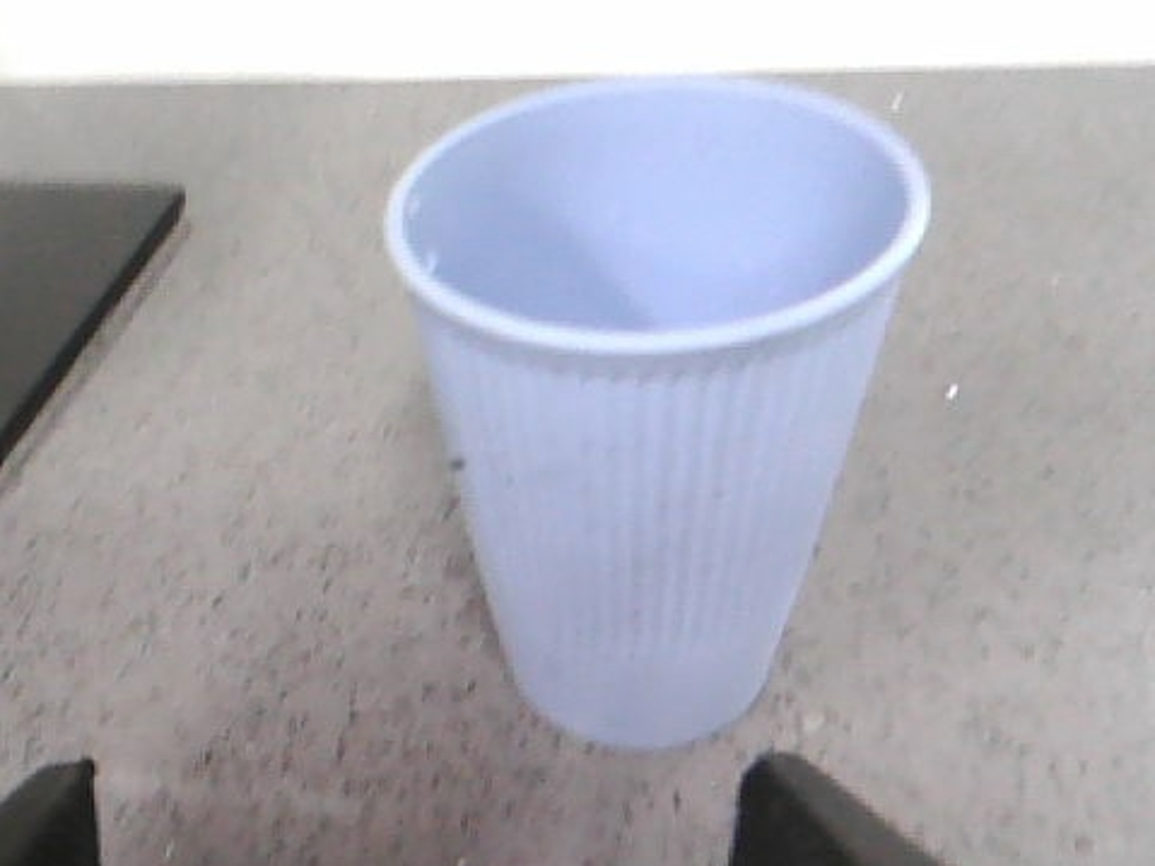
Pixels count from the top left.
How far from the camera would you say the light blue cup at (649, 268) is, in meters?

0.226 meters.

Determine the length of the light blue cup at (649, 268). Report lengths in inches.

4.4 inches.

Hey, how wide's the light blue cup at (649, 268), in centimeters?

7.1 centimeters.

